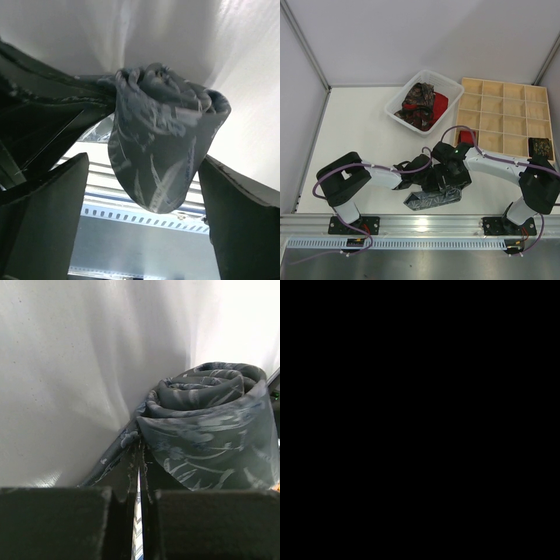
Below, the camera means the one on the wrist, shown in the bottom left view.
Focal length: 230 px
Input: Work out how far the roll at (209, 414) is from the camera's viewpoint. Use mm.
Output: approximately 106 millimeters
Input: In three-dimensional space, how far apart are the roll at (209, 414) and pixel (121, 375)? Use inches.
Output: approximately 1.9 inches
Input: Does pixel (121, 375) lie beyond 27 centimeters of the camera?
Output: nope
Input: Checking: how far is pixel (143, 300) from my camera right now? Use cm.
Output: approximately 10.8 centimeters
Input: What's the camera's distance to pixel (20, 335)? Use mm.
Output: approximately 76 millimeters
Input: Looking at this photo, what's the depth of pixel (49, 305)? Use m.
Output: approximately 0.079 meters
